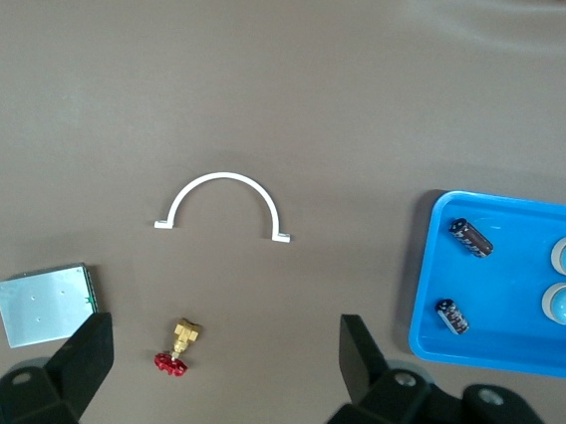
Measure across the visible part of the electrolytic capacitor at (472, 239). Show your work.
Actual size ≈ 7.0 cm
Opposite edges: (454, 221), (487, 254)
Size in pixels = √((487 − 454)² + (254 − 221)²) = 47 px
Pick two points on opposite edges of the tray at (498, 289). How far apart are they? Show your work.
Actual size ≈ 25.8 cm
Opposite edges: (486, 366), (507, 197)
Size in pixels = √((507 − 486)² + (366 − 197)²) = 170 px
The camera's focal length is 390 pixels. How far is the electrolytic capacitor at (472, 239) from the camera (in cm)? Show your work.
Distance = focal length × actual size / size in pixels = 390 × 7.0 / 47 = 58.1 cm
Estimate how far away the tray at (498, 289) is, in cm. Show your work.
Distance = focal length × actual size / size in pixels = 390 × 25.8 / 170 = 59.2 cm
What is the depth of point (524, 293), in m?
0.608
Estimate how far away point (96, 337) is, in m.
0.136
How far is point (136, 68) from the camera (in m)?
0.563
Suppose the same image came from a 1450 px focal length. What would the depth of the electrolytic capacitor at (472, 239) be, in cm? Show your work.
Distance = focal length × actual size / size in pixels = 1450 × 7.0 / 47 = 216.0 cm
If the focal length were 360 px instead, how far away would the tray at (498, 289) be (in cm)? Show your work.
Distance = focal length × actual size / size in pixels = 360 × 25.8 / 170 = 54.6 cm
